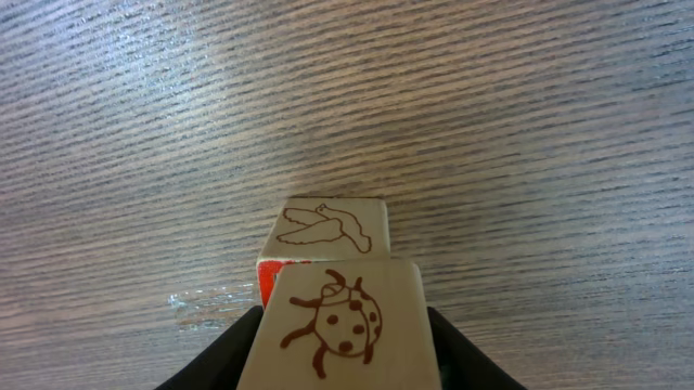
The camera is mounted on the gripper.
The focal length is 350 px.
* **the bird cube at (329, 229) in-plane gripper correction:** 0.4 cm left, then 2.6 cm up
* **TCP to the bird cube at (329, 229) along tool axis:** 0.6 cm
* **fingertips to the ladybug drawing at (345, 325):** 3.2 cm
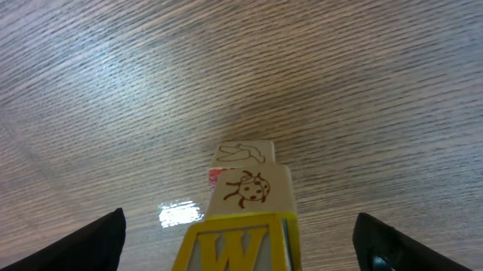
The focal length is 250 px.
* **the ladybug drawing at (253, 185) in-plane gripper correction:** 0.5 cm right, then 1.8 cm up
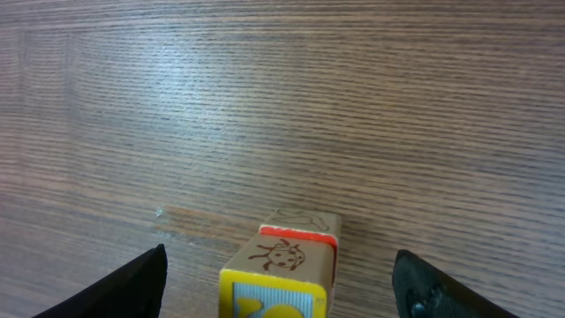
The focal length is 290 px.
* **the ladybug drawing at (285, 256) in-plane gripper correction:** 0.2 cm right, then 0.7 cm up
